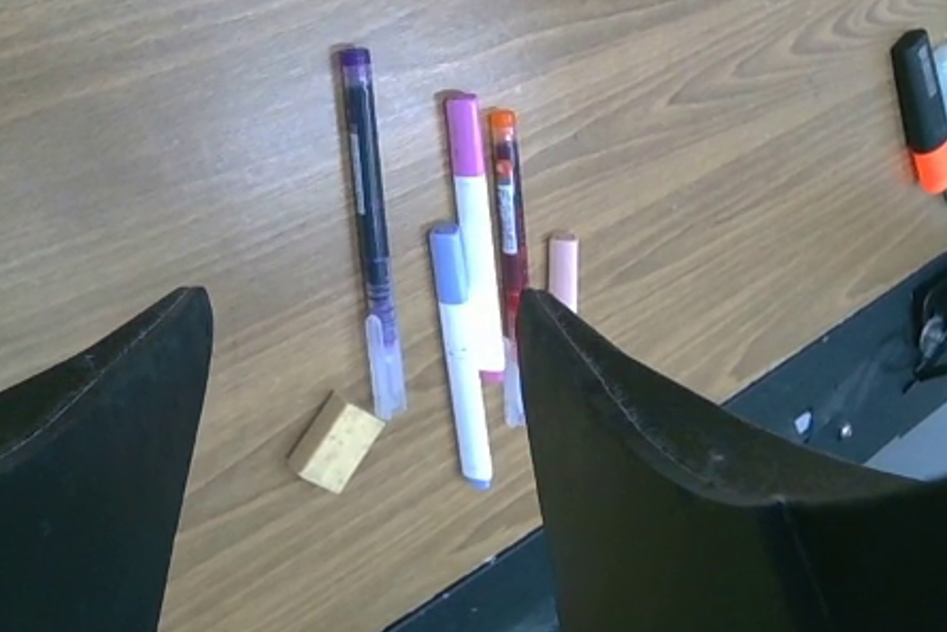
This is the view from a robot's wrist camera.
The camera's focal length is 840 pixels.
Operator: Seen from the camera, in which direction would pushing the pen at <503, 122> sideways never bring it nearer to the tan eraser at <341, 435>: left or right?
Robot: right
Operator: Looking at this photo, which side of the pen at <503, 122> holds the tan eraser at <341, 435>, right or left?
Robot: left
